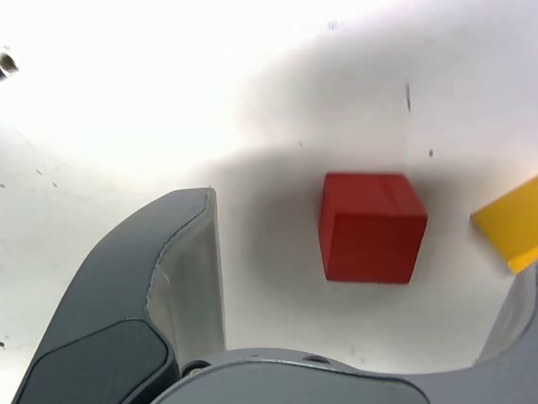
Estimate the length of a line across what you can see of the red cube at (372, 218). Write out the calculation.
Physical size ≈ 5.4 cm
Edge pixels: (371, 282), (374, 174)
Size in the image = √((374 - 371)² + (282 - 174)²) = 108 px
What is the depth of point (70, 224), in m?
0.246
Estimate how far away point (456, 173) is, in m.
0.198
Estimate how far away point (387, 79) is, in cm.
17.7
